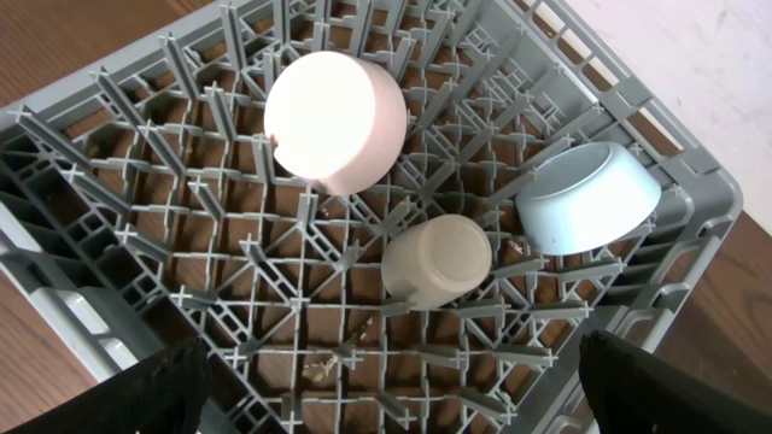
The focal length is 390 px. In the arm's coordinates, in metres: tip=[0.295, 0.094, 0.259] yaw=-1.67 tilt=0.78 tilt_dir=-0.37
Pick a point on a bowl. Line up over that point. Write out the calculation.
Bowl: pixel (591, 197)
Spot straight below the gripper: (310, 338)
Error right in the image ≈ 0.196 m
Error up in the image ≈ 0.106 m
Image right, in the arm's axes = (cos(yaw), sin(yaw)) = (cos(-1.67), sin(-1.67)) = (-0.099, -0.995)
Image up, in the arm's axes = (-sin(yaw), cos(yaw)) = (0.995, -0.099)
Move = error right × image right + error up × image up = 0.196 × (-0.099, -0.995) + 0.106 × (0.995, -0.099) = (0.086, -0.206) m
Goal = tip + move = (0.295, 0.094) + (0.086, -0.206) = (0.381, -0.112) m
Distance to move = √(0.086² + (-0.206)²) = 0.223 m
Lined up already (within 0.02 m)? 0.223 ≥ 0.02, so no
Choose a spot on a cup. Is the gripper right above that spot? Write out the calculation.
Cup: pixel (335, 110)
Spot straight below the gripper: (310, 338)
Error right in the image ≈ 0.001 m
Error up in the image ≈ 0.163 m
Image right, in the arm's axes = (cos(yaw), sin(yaw)) = (cos(-1.67), sin(-1.67)) = (-0.099, -0.995)
Image up, in the arm's axes = (-sin(yaw), cos(yaw)) = (0.995, -0.099)
Move = error right × image right + error up × image up = 0.001 × (-0.099, -0.995) + 0.163 × (0.995, -0.099) = (0.162, -0.017) m
Goal = tip + move = (0.295, 0.094) + (0.162, -0.017) = (0.457, 0.077) m
Distance to move = √(0.162² + (-0.017)²) = 0.163 m
Lined up (within 0.02 m)? 0.163 ≥ 0.02, so no
